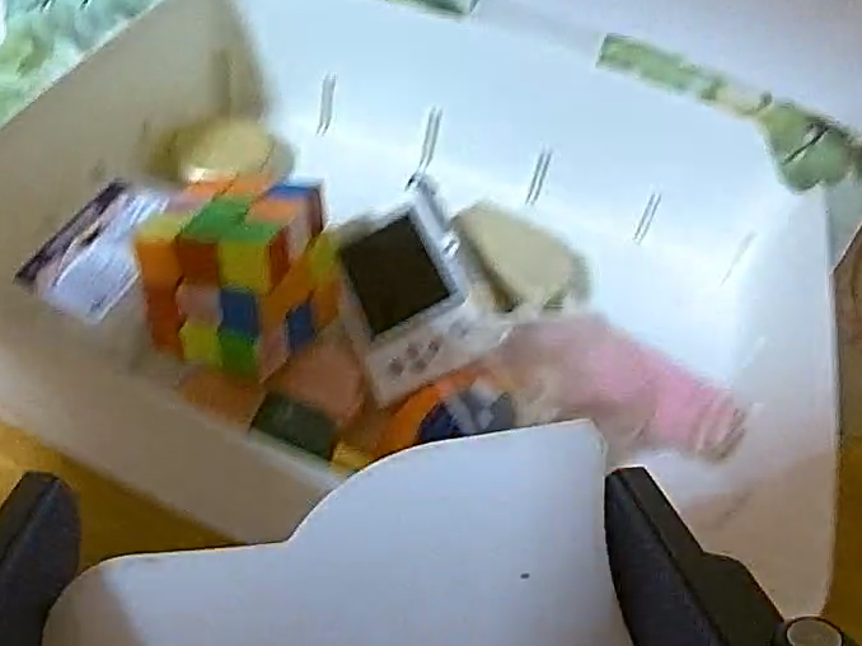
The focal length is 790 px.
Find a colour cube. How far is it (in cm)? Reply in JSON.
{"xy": [238, 268], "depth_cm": 26.7}
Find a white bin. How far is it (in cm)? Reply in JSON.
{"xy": [704, 257], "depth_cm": 36.8}
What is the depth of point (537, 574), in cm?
9.7
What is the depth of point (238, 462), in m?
0.21
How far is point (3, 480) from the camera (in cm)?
27.1
